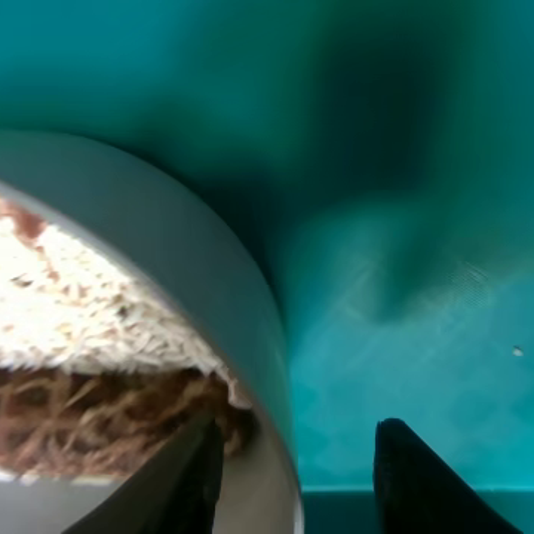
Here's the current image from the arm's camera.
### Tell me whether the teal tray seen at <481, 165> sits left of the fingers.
No.

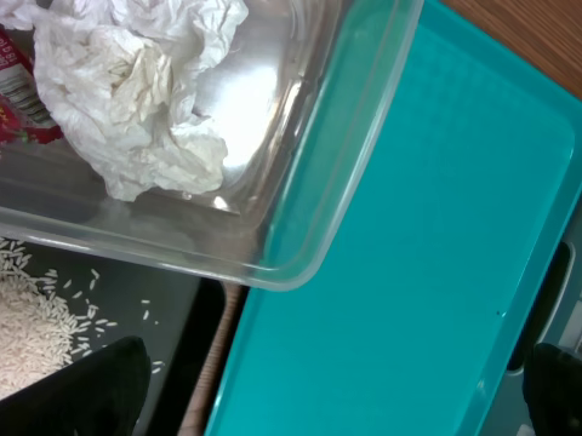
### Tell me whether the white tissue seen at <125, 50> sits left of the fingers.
Yes.

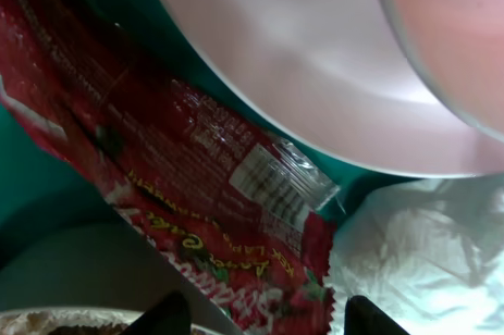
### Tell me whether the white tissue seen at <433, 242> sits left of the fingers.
No.

